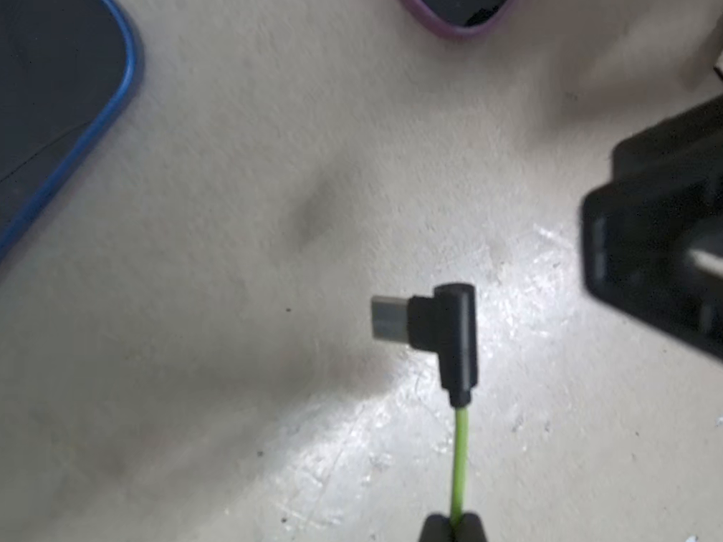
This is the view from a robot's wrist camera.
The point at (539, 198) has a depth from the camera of 11.1 centimetres.
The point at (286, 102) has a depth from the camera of 10.1 centimetres.
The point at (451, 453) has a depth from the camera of 12.5 centimetres.
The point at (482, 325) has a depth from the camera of 11.7 centimetres.
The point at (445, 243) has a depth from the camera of 11.1 centimetres.
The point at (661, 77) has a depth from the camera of 10.6 centimetres.
